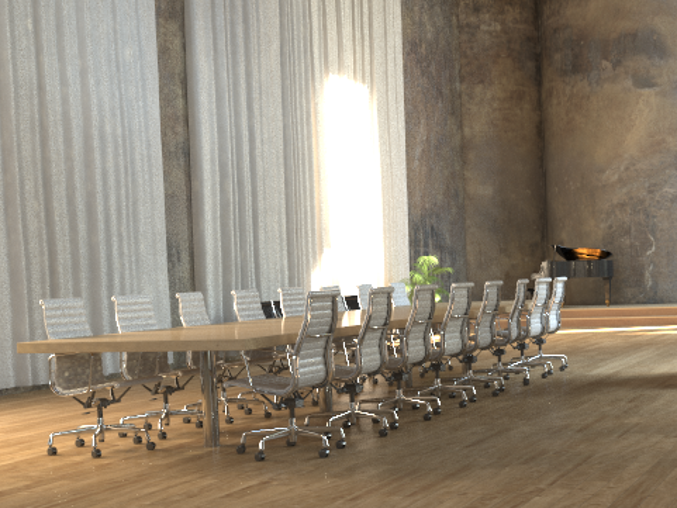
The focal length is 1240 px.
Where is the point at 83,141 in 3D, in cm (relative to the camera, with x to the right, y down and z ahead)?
(-285, -124, 1434)

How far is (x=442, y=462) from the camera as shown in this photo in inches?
280

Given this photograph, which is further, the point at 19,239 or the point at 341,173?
the point at 341,173

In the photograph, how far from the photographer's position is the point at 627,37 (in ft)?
84.5

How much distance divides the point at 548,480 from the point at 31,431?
479cm

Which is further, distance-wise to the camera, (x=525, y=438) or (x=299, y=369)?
(x=525, y=438)

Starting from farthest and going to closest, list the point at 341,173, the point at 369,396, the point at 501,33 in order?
the point at 501,33 > the point at 341,173 > the point at 369,396

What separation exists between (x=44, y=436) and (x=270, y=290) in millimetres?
9192

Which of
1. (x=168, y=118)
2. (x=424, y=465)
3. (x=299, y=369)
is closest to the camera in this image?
(x=424, y=465)

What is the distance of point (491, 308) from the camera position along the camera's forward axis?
1113 cm

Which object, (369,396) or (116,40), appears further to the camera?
(116,40)

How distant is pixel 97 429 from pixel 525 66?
21.3m

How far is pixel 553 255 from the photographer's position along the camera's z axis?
27.5 meters

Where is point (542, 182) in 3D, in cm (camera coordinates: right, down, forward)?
(467, -163, 2829)

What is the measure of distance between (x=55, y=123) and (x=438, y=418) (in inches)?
256

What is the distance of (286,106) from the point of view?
19.1 metres

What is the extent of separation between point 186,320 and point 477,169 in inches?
722

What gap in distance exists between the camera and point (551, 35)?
27.4m

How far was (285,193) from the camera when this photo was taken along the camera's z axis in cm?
1902

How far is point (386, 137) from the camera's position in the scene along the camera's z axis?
22.8 meters

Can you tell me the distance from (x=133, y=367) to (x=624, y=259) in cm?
1834

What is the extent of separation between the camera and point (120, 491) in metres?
6.59

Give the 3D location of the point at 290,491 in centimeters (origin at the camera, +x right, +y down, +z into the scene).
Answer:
(-25, 123, 635)
